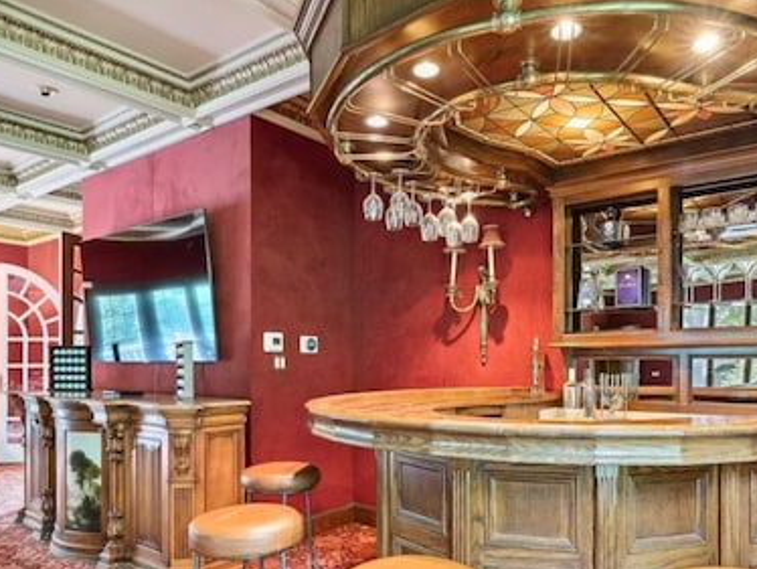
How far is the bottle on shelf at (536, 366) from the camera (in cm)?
354.5
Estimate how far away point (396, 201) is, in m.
2.643
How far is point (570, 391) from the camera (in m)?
2.865
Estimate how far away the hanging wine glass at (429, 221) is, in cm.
278.2
